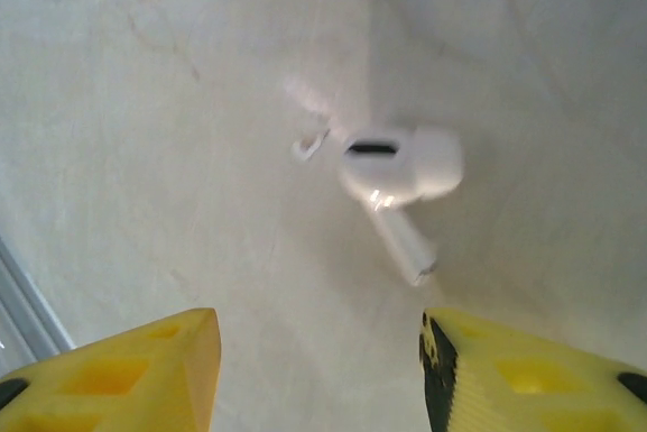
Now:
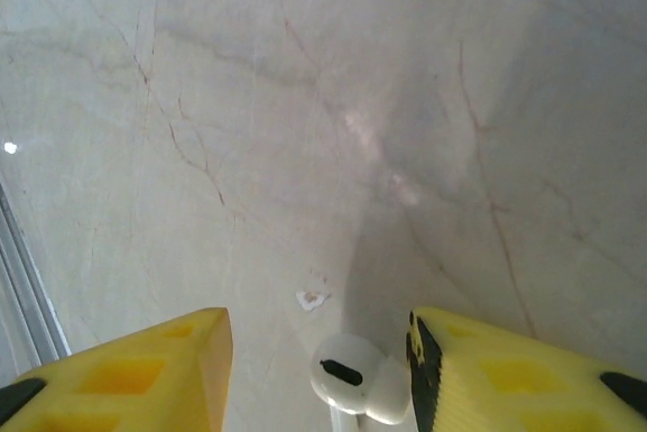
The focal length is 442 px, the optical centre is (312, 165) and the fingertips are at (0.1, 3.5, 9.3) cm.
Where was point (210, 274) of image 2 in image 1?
[195, 167]
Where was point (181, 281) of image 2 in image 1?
[165, 188]
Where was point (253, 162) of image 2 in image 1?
[224, 17]
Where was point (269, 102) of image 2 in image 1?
out of view
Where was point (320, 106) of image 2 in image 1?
out of view
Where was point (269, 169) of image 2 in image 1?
[243, 18]
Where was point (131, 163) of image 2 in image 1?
[92, 77]
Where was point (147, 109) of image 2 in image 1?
[100, 8]
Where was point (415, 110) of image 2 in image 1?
out of view
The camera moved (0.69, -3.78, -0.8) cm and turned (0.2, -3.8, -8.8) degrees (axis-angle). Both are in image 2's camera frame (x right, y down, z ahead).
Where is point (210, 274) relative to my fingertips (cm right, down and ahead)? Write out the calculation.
Match in image 1: (195, 167)
Lens distortion: small
With the camera's turn undone = (195, 167) rotated by (-0.2, 3.8, 8.8) degrees = (227, 153)
Shift in y = 153 - 274 = -121 px
Pixels from centre = 153 - 165 = -12 px
Depth = (focal length * move down - pixels from centre * move ahead) / shift = (442 * (-3.78) - (-12) * (-0.8)) / (-121) = (-1670.76 - 9.6) / (-121) = -1680.36 / (-121) = 13.9 cm
Right of the camera = (x - centre x) * depth / focal length = (210 - 312) * 13.9 / 442 = -3.2 cm
Down from the camera = (y - centre y) * depth / focal length = (274 - 165) * 13.9 / 442 = 3.4 cm
From the fingertips = (right, down, depth) - fingertips = (-3.2, 3.4, 13.9) - (0.1, 3.5, 9.3) = (-3.3, -0.1, 4.6) cm
Is that point where the fingertips would close? no
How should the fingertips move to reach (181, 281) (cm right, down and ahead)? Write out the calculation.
Match in image 1: (165, 188)
Lens distortion: small
With the camera's turn undone = (165, 188) rotated by (-0.2, 3.8, 8.8) degrees = (195, 169)
Shift in y = 169 - 281 = -112 px
Pixels from centre = 169 - 165 = 4 px
Depth = (focal length * move down - pixels from centre * move ahead) / shift = (442 * (-3.78) - 4 * (-0.8)) / (-112) = (-1670.76 - (-3.2)) / (-112) = -1667.56 / (-112) = 14.9 cm
Right of the camera = (x - centre x) * depth / focal length = (181 - 312) * 14.9 / 442 = -4.4 cm
Down from the camera = (y - centre y) * depth / focal length = (281 - 165) * 14.9 / 442 = 3.9 cm
From the fingertips = (right, down, depth) - fingertips = (-4.4, 3.9, 14.9) - (0.1, 3.5, 9.3) = (-4.5, 0.4, 5.6) cm
Is that point where the fingertips would close? no
